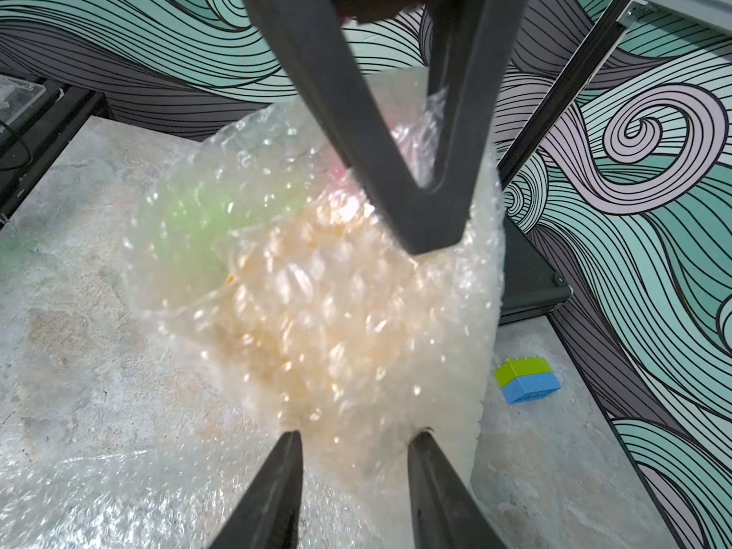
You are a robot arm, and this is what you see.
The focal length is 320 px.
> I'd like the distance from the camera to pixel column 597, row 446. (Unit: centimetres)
The camera is 43.2 centimetres from pixel column 597, row 446.
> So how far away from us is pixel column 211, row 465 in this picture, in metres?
Depth: 0.249 metres.
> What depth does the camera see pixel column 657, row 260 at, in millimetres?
Looks like 463 millimetres.
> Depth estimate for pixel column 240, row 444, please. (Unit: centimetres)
About 26.6 centimetres.
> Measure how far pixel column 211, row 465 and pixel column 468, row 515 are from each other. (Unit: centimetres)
25.0 centimetres or so.
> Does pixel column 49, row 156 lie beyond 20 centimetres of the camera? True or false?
true
